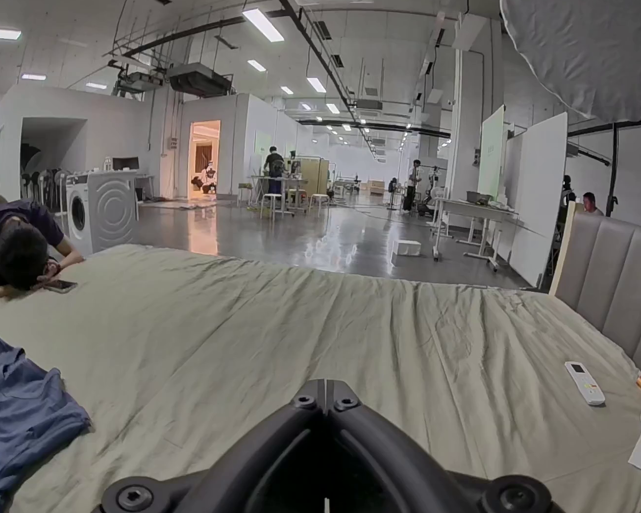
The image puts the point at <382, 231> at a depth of 4.66 metres.
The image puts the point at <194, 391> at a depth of 0.37 metres.
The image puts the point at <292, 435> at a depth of 0.07 metres.
